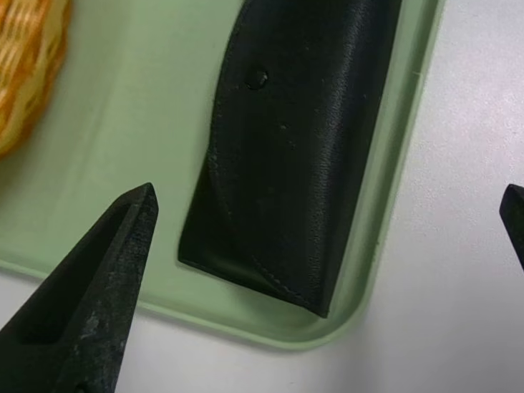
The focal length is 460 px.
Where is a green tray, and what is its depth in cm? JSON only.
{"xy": [120, 136], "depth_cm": 22.2}
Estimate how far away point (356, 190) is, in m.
0.185
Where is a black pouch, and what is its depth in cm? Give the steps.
Position in the image: (266, 229)
Edges: (214, 101), (370, 138)
Size in the image = √((370 - 214)² + (138 - 101)²) = 160 px
Physical size ≈ 6.5 cm
Distance = focal length · physical size / size in the image = 460 · 6.5 / 160 = 18.7 cm
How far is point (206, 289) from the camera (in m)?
0.213
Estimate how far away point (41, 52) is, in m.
0.188
